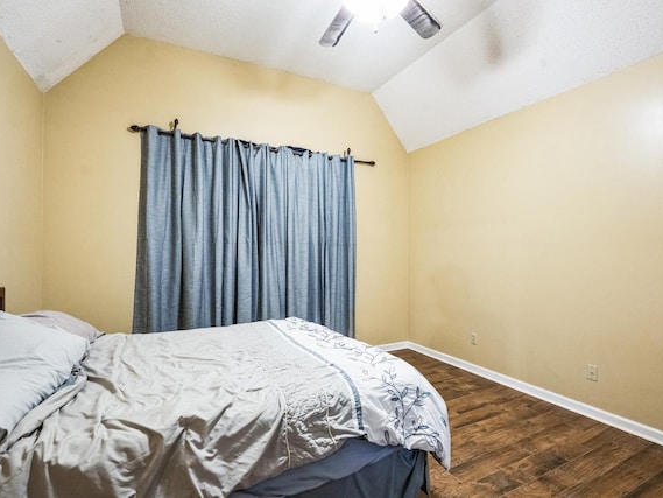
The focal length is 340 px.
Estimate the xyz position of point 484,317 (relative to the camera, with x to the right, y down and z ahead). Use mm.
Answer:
(1434, 648, 3175)

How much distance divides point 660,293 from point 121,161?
394cm

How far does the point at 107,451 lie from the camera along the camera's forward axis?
1.02 metres

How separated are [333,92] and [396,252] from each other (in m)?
1.93

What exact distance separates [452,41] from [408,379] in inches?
107

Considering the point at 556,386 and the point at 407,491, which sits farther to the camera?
the point at 556,386

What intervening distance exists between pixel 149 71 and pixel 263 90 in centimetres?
98

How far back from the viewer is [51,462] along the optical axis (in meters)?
0.96

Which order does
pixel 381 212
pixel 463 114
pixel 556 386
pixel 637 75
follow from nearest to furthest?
pixel 637 75
pixel 556 386
pixel 463 114
pixel 381 212

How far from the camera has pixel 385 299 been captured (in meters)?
3.98

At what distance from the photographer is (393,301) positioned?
13.2 ft

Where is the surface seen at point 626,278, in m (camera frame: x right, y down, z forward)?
(1.95, 0.19, 2.24)

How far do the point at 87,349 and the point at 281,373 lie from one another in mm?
1079

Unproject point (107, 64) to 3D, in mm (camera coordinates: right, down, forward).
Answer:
(-1812, -1489, 2740)

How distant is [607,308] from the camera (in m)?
2.33

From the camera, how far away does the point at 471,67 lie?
2884 millimetres

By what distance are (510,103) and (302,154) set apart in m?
1.92

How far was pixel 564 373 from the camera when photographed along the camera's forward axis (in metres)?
2.56

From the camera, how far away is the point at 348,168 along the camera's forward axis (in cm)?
363

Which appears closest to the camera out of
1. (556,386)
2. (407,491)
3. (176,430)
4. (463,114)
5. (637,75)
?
(176,430)

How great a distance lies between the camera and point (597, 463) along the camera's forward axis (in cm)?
186

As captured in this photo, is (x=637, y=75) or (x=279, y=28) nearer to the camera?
(x=637, y=75)

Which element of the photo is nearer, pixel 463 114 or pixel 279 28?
pixel 279 28
